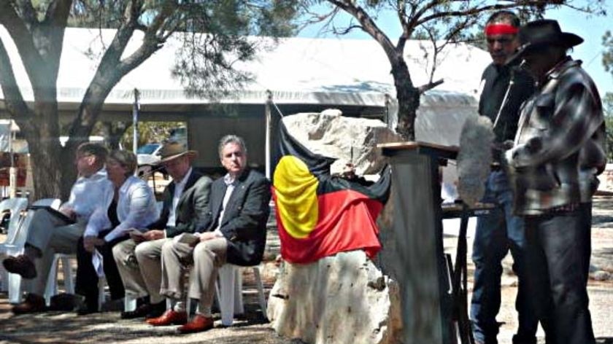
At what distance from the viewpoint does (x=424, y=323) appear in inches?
185

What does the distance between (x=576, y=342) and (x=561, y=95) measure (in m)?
1.10

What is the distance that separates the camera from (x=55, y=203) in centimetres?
898

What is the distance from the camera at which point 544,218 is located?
178 inches

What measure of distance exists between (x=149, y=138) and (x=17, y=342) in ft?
170

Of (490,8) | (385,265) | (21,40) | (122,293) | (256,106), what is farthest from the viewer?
(256,106)

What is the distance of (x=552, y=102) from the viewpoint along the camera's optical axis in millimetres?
4484

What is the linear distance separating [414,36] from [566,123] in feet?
56.9

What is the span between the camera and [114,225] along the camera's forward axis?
26.8 ft

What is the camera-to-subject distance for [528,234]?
469cm

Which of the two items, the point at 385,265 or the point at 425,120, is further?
the point at 425,120

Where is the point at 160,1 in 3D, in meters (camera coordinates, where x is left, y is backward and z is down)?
(1.56, -11.06, -1.83)

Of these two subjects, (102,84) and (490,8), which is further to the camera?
(490,8)

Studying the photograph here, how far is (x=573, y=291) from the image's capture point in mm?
4520

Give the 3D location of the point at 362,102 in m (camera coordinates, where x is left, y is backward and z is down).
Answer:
(-1.08, -20.05, -1.35)

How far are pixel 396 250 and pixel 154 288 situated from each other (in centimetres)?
309

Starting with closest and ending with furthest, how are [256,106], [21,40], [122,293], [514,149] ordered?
1. [514,149]
2. [122,293]
3. [21,40]
4. [256,106]

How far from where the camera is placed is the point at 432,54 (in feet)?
70.0

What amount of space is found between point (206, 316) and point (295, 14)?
810 cm

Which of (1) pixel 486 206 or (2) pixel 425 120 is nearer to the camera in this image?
(1) pixel 486 206

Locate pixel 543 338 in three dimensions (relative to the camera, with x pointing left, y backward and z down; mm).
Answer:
(-1413, -6164, 995)

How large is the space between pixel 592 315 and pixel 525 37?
10.3 feet

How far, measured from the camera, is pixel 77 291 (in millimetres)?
8125
